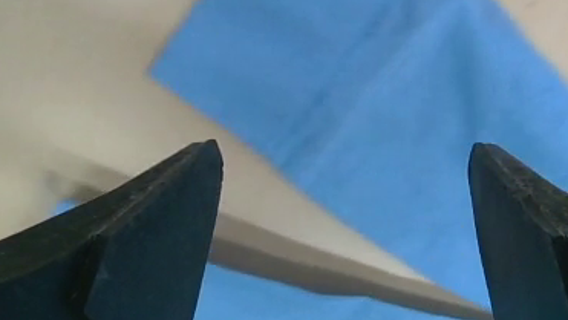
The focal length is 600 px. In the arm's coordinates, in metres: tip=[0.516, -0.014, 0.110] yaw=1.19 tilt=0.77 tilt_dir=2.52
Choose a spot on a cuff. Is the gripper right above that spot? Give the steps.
Cuff: pixel (319, 35)
Going straight down, the gripper lands at: (303, 101)
Offset right in the picture ≈ 0.006 m
Offset up in the picture ≈ 0.025 m
Picture right, in the arm's axes = (cos(yaw), sin(yaw)) = (cos(1.19), sin(1.19)) = (0.372, 0.928)
Picture up, in the arm's axes = (-sin(yaw), cos(yaw)) = (-0.928, 0.372)
Move = offset right * picture right + offset up * picture up = 0.006 * (0.372, 0.928) + 0.025 * (-0.928, 0.372) = (-0.021, 0.015) m
New position = tip + move = (0.516, -0.014) + (-0.021, 0.015) = (0.495, 0.001) m
Length of the move = sqrt((-0.021)^2 + 0.015^2) = 0.026 m
Lined up (within 0.02 m)? 0.026 >= 0.02, so no
